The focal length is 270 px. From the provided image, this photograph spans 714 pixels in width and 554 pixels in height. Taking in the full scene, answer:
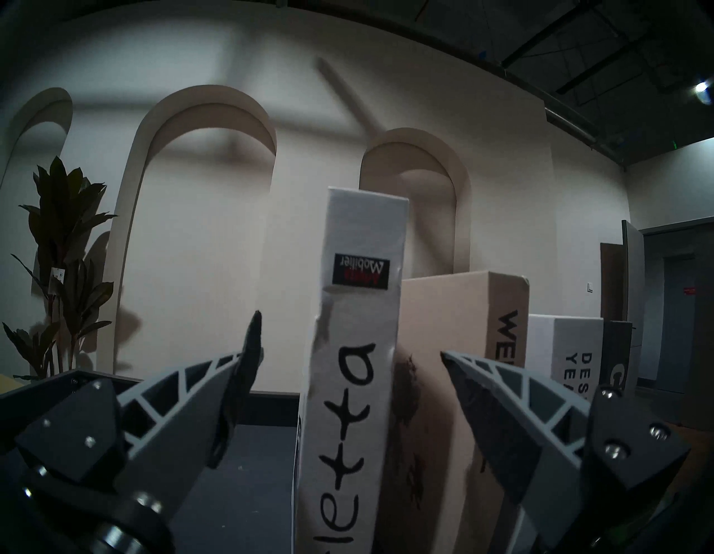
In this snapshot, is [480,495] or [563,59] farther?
[563,59]

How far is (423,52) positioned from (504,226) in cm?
141.8

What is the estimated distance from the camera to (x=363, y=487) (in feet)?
0.38

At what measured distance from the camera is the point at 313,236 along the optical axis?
4.866 feet

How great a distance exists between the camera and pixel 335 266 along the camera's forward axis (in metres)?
0.12

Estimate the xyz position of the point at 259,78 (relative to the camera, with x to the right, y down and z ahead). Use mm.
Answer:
(-557, -1186, 1462)

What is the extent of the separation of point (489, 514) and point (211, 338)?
64.21 inches

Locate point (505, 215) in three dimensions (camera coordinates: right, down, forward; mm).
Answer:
(1076, -440, 1835)

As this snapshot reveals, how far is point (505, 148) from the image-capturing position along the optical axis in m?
1.89

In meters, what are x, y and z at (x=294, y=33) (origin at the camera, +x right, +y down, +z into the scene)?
(-0.382, -1.604, 1.536)

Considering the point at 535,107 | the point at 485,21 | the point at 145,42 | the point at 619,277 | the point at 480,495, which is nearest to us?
the point at 480,495

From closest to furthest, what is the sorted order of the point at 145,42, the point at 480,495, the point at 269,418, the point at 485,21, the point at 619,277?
the point at 480,495 < the point at 269,418 < the point at 145,42 < the point at 619,277 < the point at 485,21

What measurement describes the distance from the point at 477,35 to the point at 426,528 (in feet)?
16.02

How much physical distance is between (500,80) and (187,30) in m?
2.36

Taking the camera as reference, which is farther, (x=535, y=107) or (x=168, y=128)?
(x=535, y=107)

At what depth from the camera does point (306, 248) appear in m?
1.47

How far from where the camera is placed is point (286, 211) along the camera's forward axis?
145.5 centimetres

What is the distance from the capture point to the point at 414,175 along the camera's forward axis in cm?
189.1

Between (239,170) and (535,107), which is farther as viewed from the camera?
(535,107)

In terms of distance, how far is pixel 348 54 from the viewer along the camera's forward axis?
63.85 inches

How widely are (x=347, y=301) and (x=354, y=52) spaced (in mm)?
2145

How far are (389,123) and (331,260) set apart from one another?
1833 mm

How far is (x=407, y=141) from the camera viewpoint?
1.84 meters
